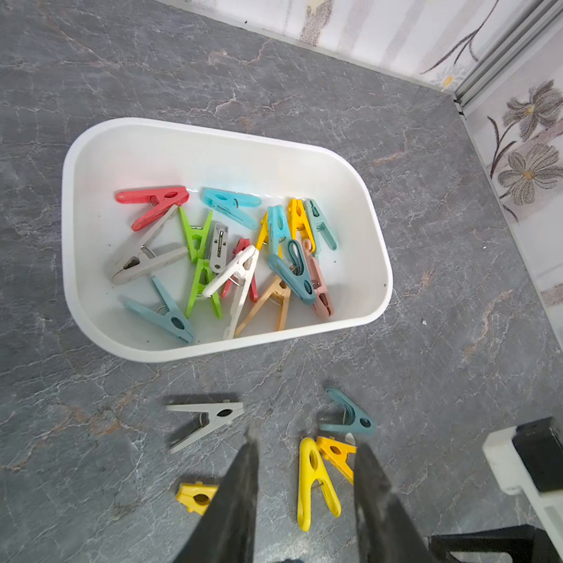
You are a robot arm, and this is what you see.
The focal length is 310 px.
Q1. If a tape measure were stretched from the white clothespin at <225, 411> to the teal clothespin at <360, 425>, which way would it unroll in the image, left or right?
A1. Right.

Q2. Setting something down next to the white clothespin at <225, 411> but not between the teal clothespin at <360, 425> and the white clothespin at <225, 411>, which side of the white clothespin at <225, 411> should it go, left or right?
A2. Left.

